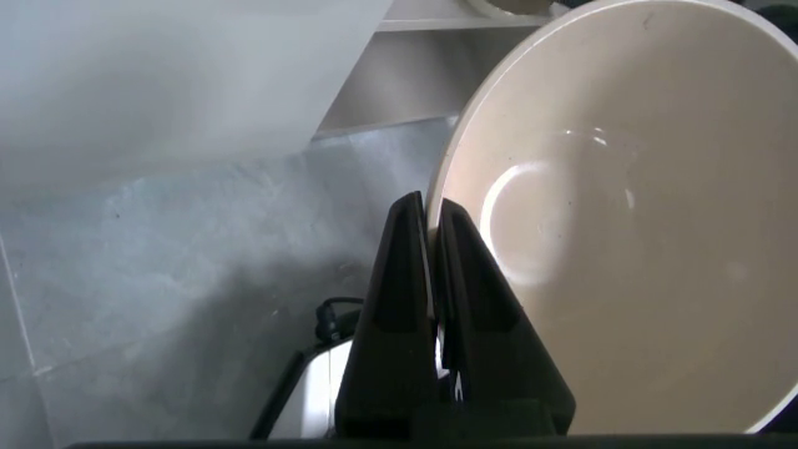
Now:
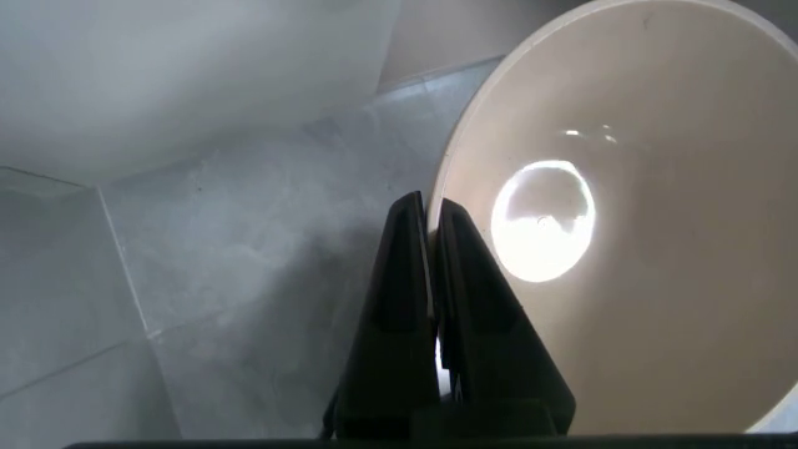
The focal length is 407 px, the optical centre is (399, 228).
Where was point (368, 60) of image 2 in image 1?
[313, 113]
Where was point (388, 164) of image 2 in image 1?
[312, 204]
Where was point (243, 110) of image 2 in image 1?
[192, 143]
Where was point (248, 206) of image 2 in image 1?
[170, 235]
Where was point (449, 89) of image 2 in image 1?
[369, 143]
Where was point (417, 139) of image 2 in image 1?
[339, 183]
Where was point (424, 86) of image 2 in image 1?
[348, 139]
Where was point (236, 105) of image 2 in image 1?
[188, 138]
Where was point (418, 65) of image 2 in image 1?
[348, 121]
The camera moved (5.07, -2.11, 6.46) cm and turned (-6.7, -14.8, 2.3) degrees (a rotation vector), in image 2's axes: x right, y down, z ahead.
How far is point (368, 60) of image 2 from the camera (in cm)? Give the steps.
Same point in image 1: (313, 113)
Lens distortion: small
Corrected for the turn = (313, 113) rotated by (6.7, 14.8, -2.3) degrees = (413, 64)
Disparity in x = 413 − 368 = 45 px
Pixels from centre = 413 − 399 = 14 px
Depth = (focal length × move right − pixels from centre × move ahead) ÷ disparity = (407 × 5.07 − 14 × 6.46) ÷ 45 = (2063.49 − 90.44) ÷ 45 = 1973.05 ÷ 45 = 43.8 cm
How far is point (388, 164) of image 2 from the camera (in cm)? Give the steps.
Same point in image 1: (312, 204)
Lens distortion: small
Corrected for the turn = (312, 204) rotated by (6.7, 14.8, -2.3) degrees = (416, 158)
Disparity in x = 416 − 388 = 28 px
Pixels from centre = 416 − 399 = 17 px
Depth = (focal length × move right − pixels from centre × move ahead) ÷ disparity = (407 × 5.07 − 17 × 6.46) ÷ 28 = (2063.49 − 109.82) ÷ 28 = 1953.67 ÷ 28 = 69.8 cm
